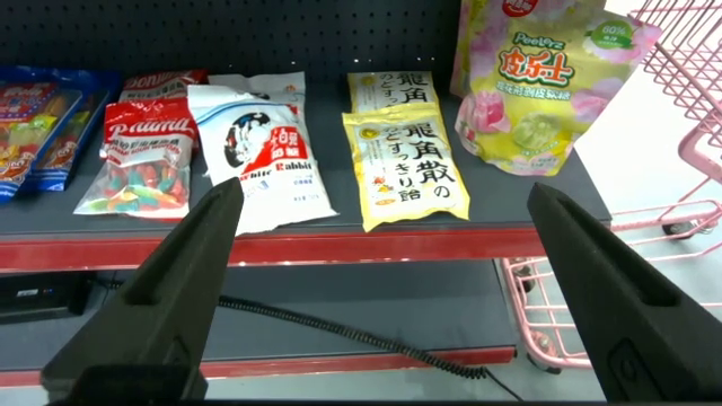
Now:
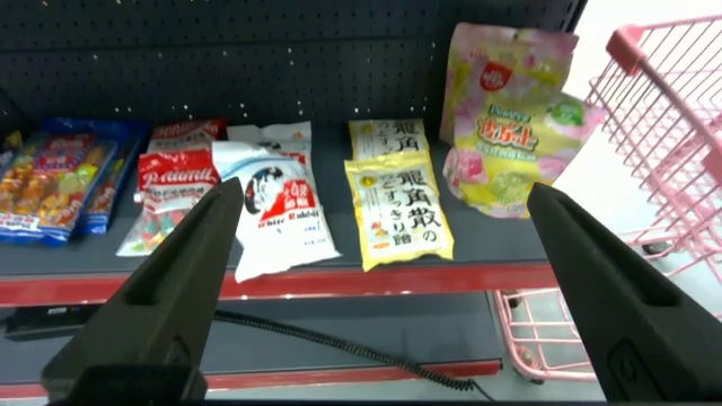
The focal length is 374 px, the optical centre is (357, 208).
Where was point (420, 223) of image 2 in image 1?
[430, 178]
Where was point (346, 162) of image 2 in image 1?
[345, 115]
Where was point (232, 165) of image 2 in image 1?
[212, 110]
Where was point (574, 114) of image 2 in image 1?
[621, 36]
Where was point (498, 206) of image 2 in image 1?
[520, 160]
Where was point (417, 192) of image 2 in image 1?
[427, 145]
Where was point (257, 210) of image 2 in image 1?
[240, 162]
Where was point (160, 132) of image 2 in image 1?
[134, 83]
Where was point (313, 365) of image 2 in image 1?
[307, 352]
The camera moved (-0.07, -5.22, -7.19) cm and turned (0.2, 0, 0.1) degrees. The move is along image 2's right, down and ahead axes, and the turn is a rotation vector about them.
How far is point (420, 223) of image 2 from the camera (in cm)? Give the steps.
In image 1: (430, 178)
Lens distortion: small
With the camera's turn undone = (430, 178) rotated by (-0.2, 0, -0.1) degrees = (430, 179)
Parallax in y = 179 - 223 = -44 px
Pixels from centre = 179 - 208 = -29 px
Depth = (focal length * move down - pixels from centre * move ahead) / parallax = (374 * (-5.22) - (-29) * (-7.19)) / (-44) = (-1952.28 - 208.51) / (-44) = -2160.79 / (-44) = 49.1 cm
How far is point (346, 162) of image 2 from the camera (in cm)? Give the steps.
In image 1: (345, 115)
Lens distortion: small
With the camera's turn undone = (345, 115) rotated by (-0.2, 0, -0.1) degrees = (345, 116)
Parallax in y = 116 - 162 = -46 px
Pixels from centre = 116 - 208 = -92 px
Depth = (focal length * move down - pixels from centre * move ahead) / parallax = (374 * (-5.22) - (-92) * (-7.19)) / (-46) = (-1952.28 - 661.48) / (-46) = -2613.76 / (-46) = 56.8 cm
